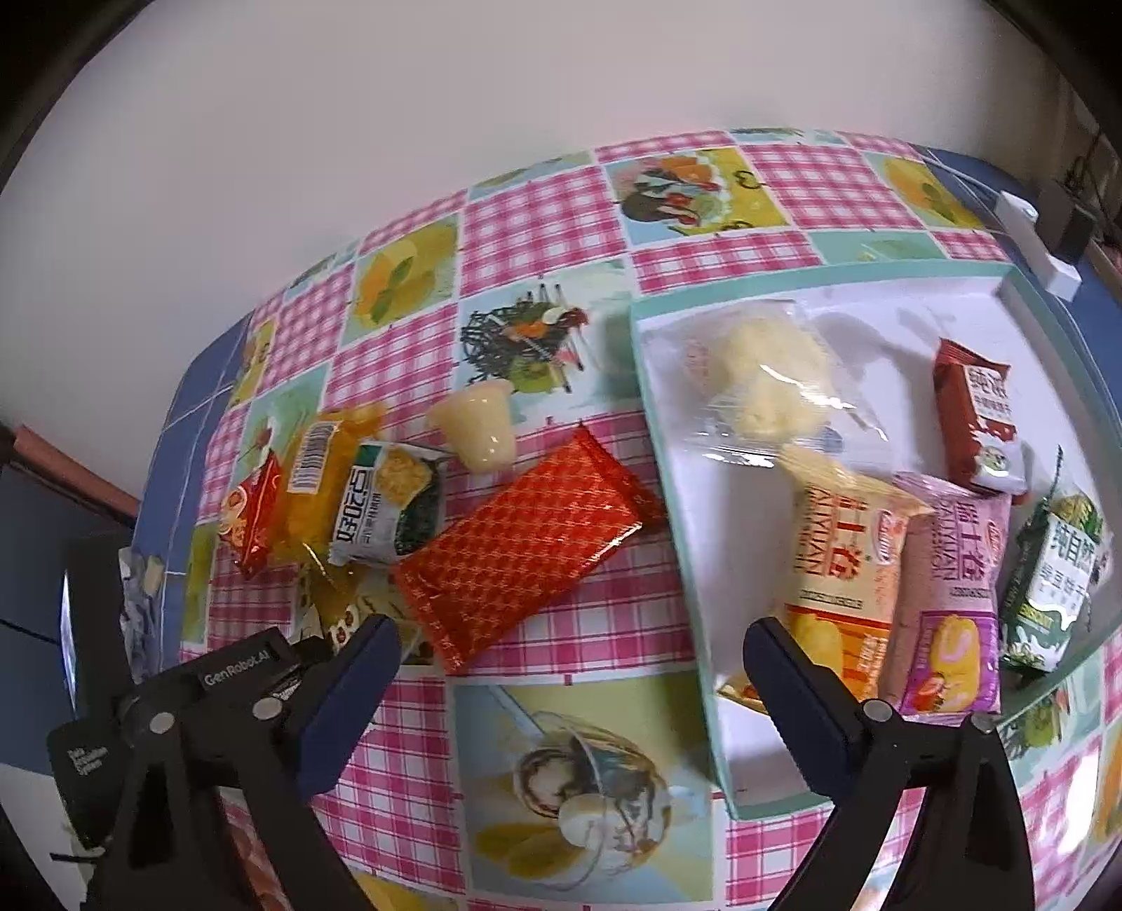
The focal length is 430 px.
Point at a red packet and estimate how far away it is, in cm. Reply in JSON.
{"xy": [531, 542], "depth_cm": 18.5}
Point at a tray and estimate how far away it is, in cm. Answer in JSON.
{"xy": [882, 317], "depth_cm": 18.4}
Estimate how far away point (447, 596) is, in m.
0.19
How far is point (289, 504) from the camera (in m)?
0.21
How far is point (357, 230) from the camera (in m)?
0.36
